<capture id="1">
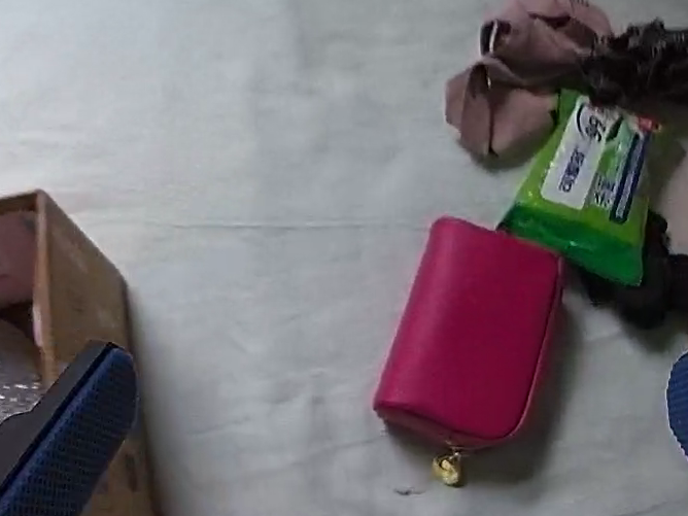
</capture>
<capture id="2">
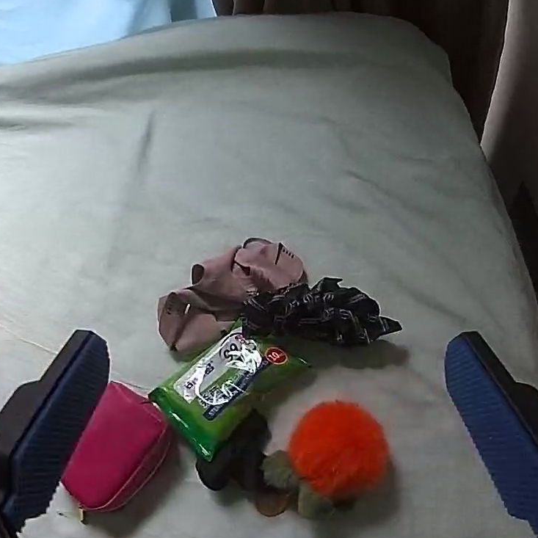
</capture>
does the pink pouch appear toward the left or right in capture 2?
Left.
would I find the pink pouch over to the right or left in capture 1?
Right.
